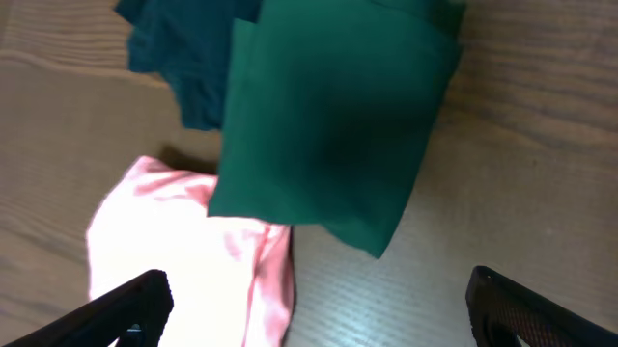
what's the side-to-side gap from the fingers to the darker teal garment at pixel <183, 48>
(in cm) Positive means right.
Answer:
-10.7
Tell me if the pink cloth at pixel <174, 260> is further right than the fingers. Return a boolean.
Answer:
false
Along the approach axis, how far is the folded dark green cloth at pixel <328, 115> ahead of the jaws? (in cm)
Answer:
10.7
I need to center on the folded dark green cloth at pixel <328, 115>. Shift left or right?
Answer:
right
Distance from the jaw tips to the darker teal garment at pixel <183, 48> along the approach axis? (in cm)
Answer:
21.1
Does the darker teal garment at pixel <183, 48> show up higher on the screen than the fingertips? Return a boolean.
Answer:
true
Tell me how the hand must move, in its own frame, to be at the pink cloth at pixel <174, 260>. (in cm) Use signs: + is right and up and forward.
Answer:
-9.8, -8.3, 10.3
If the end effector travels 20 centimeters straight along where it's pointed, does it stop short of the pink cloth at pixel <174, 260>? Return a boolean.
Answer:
false
